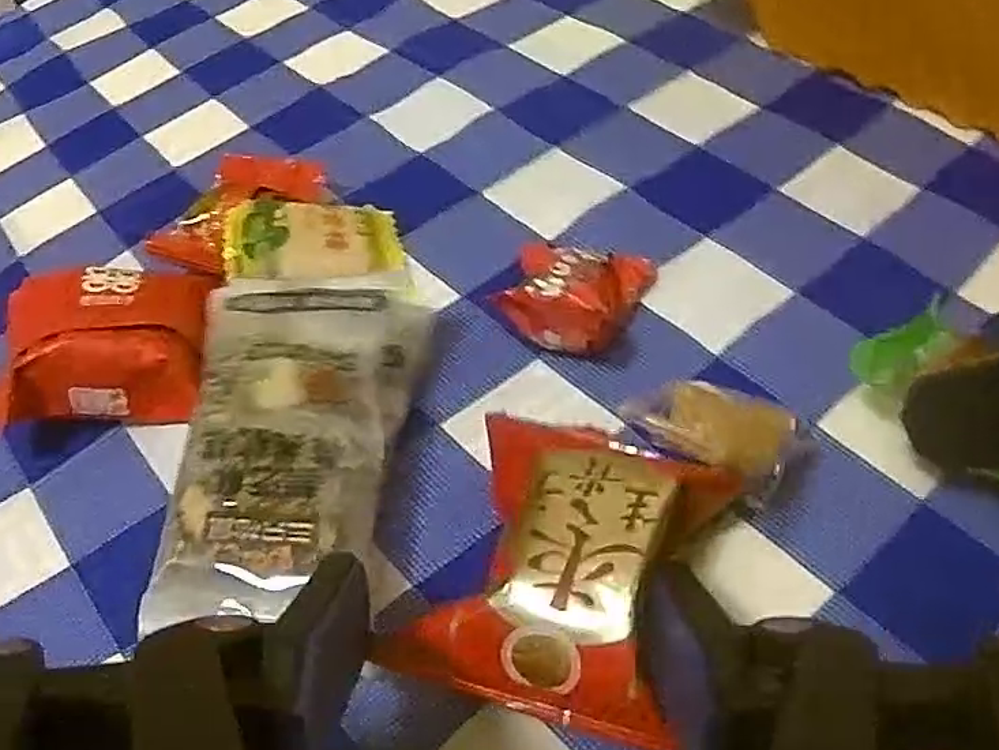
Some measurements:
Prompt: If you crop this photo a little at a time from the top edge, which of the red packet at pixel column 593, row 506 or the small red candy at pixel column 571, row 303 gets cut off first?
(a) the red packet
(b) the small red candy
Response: b

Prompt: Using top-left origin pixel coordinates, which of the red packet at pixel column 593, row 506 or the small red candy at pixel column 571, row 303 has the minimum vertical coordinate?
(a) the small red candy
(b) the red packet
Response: a

